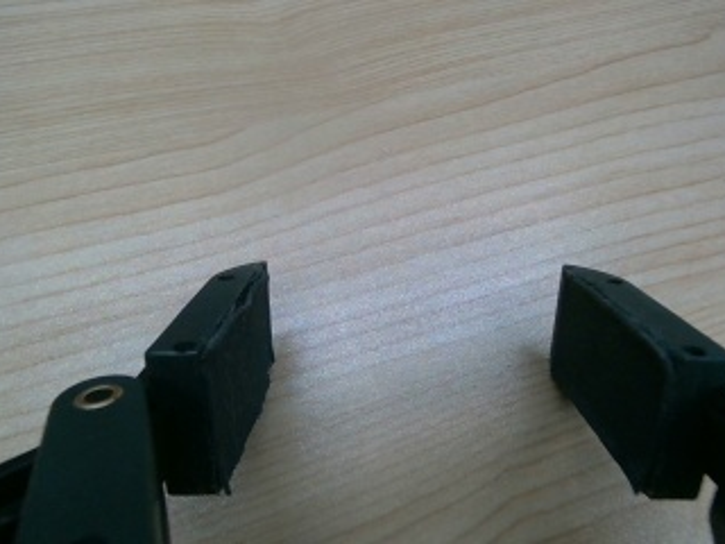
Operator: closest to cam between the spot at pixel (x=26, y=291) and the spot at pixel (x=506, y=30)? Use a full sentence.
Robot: Of the two, the spot at pixel (x=26, y=291) and the spot at pixel (x=506, y=30), the one nearest the camera is the spot at pixel (x=26, y=291).
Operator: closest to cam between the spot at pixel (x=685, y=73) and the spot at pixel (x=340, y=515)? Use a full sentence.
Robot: Of the two, the spot at pixel (x=685, y=73) and the spot at pixel (x=340, y=515), the one nearest the camera is the spot at pixel (x=340, y=515).
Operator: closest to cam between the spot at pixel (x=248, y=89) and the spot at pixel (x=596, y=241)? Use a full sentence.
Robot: Of the two, the spot at pixel (x=248, y=89) and the spot at pixel (x=596, y=241), the one nearest the camera is the spot at pixel (x=596, y=241).
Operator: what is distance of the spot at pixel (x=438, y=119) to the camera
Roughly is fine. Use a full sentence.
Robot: Along the camera's viewing axis, the spot at pixel (x=438, y=119) is 145 mm out.
